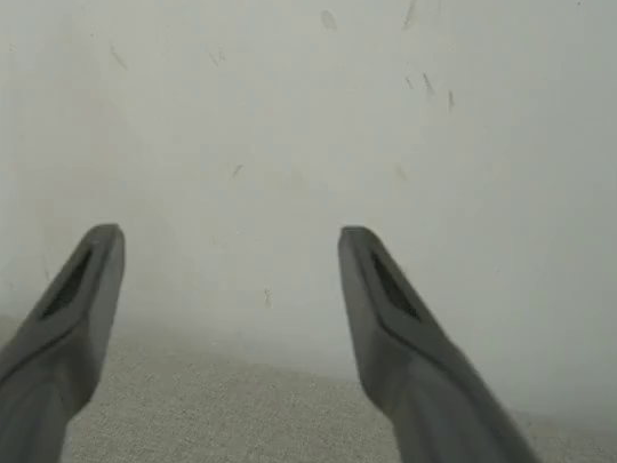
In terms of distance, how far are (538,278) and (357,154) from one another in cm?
16.8

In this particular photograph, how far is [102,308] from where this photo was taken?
0.088 m

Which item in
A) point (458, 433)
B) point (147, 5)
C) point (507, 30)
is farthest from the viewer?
point (147, 5)

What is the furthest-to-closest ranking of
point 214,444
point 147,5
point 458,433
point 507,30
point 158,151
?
1. point 158,151
2. point 147,5
3. point 507,30
4. point 214,444
5. point 458,433

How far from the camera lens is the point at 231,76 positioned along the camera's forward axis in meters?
0.455

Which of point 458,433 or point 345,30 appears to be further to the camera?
point 345,30

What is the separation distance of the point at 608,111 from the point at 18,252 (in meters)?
0.575

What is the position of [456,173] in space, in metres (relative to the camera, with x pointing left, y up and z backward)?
(-0.111, 0.046, -0.446)

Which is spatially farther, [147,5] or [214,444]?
[147,5]

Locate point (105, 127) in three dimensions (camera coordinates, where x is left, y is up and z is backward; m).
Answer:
(0.191, 0.097, -0.505)

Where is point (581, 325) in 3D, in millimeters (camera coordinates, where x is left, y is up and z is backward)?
(-209, -71, -474)

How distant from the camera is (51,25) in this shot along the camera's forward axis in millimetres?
475

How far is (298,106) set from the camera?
45.2 cm

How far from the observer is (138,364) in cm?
42.2

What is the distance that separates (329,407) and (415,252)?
151mm

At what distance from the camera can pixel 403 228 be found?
0.476 m

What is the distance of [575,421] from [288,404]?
0.263 m

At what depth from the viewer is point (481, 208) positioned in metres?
0.453

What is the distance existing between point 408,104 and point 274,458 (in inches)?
10.33

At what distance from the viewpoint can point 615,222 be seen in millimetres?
434

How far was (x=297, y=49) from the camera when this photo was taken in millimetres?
434

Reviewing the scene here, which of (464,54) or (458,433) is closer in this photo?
(458,433)

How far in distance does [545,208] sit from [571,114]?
0.072m
